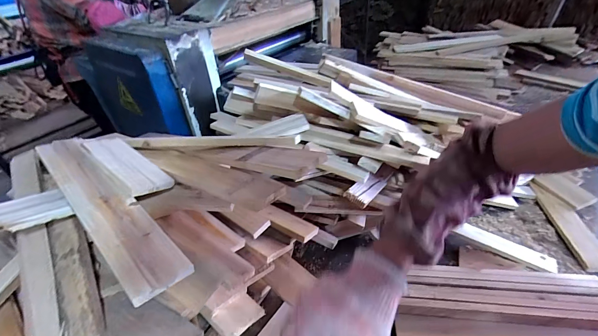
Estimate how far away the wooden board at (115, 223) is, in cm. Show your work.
Opposite edges: (69, 139), (166, 290)
Actual size ≈ 26.5 cm
Apparent size = √((166 - 69)² + (290 - 139)²) = 179 px
Focal length ≈ 290 px
Depth = focal length · actual size / apparent size = 290 · 26.5 / 179 = 42.9 cm
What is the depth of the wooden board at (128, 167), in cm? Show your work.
Opposite edges: (90, 139), (157, 192)
Actual size ≈ 14.8 cm
Apparent size = √((157 - 90)² + (192 - 139)²) = 85 px
Depth = focal length · actual size / apparent size = 290 · 14.8 / 85 = 50.5 cm
